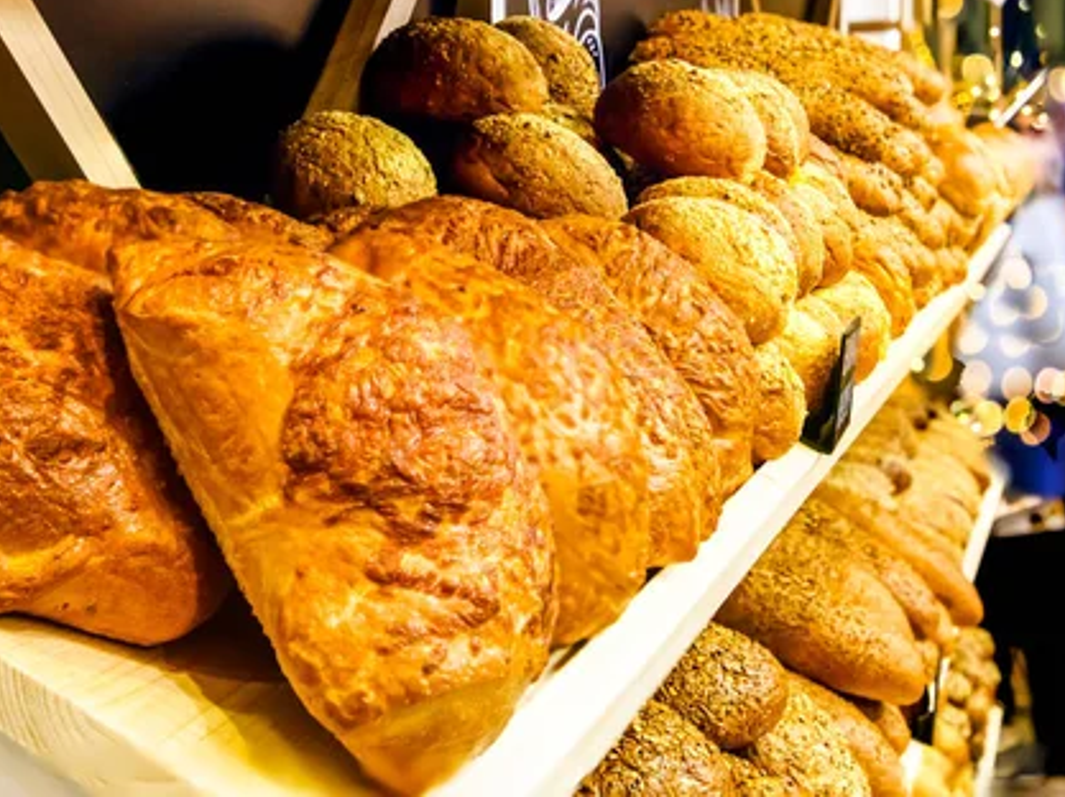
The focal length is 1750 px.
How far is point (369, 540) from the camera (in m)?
0.853
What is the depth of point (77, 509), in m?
0.880
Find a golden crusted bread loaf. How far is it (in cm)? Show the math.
Position in the image: (353, 491)
Edge pixels: (210, 246), (491, 736)
Apparent size = sqrt((491 - 210)^2 + (736 - 246)^2) = 565 px
Physical size ≈ 27.8 cm
Distance from the camera = focal length * physical size / apparent size = 1750 * 27.8 / 565 = 86.1 cm
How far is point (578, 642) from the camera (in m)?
0.971
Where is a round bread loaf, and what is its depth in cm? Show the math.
Position in the image: (453, 72)
Edge pixels: (363, 72), (545, 77)
Apparent size = sqrt((545 - 363)^2 + (77 - 72)^2) = 182 px
Physical size ≈ 13.5 cm
Distance from the camera = focal length * physical size / apparent size = 1750 * 13.5 / 182 = 129.8 cm
